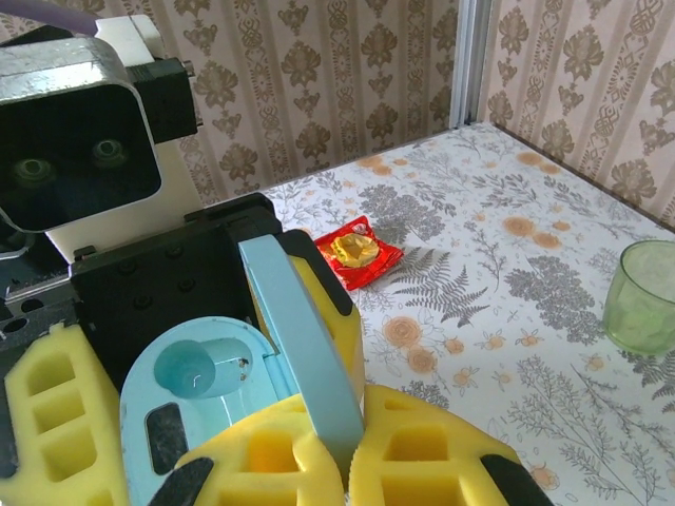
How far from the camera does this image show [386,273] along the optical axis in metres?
0.524

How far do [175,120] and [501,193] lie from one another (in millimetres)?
578

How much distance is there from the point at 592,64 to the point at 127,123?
0.664 m

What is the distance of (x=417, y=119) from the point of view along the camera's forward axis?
0.828 meters

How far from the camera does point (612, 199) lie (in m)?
0.585

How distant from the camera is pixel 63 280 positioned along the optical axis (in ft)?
0.441

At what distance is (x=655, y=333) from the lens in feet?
1.221

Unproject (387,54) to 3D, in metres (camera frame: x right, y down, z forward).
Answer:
(0.083, -0.349, 0.720)

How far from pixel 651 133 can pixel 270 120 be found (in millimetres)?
560

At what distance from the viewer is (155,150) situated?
115 millimetres

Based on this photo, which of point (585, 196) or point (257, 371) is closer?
point (257, 371)

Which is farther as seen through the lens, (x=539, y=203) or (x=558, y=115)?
(x=558, y=115)

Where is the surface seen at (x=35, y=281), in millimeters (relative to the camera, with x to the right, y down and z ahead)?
(-103, 10, 137)

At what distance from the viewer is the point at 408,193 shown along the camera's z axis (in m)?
0.645

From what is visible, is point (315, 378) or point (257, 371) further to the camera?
point (257, 371)

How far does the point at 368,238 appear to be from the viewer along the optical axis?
21.72 inches

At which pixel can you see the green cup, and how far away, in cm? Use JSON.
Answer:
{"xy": [643, 295], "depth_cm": 35.4}

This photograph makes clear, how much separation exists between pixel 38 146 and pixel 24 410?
0.064 meters
